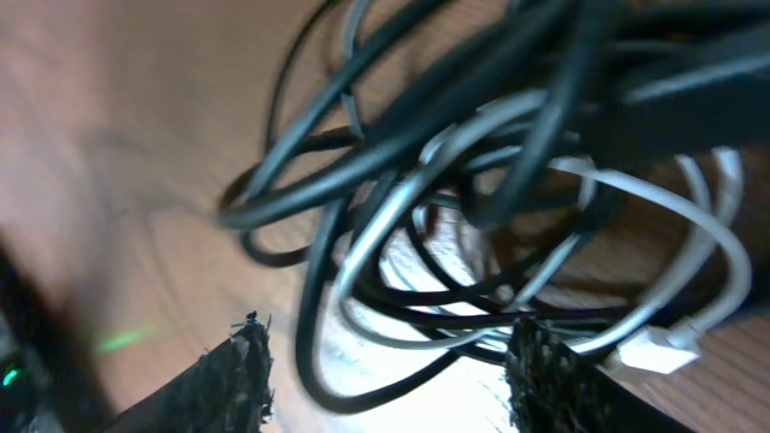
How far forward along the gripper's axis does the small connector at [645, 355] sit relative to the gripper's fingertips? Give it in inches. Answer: 0.8 in.
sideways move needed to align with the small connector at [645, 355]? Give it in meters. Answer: 0.081 m right.
